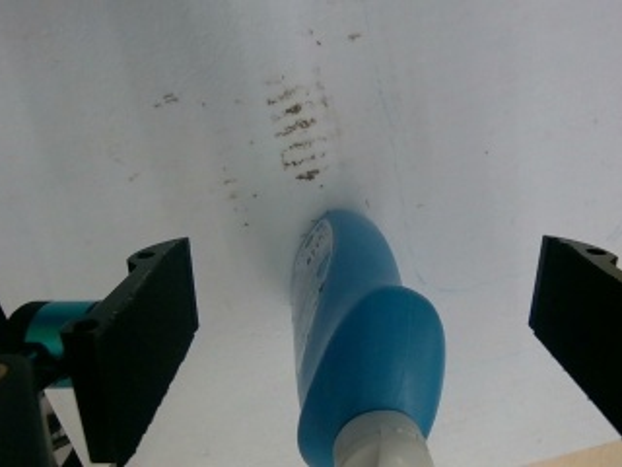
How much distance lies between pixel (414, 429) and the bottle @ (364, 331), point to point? 3.7 centimeters
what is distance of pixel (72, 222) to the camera 29.4 centimeters
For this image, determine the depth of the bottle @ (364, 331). 15.8 centimeters
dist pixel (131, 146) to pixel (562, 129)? 30.2 centimeters
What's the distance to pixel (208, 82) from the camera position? 27.4 centimeters
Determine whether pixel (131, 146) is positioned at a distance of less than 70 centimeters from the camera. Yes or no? yes
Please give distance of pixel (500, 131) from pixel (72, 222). 30.6 centimeters
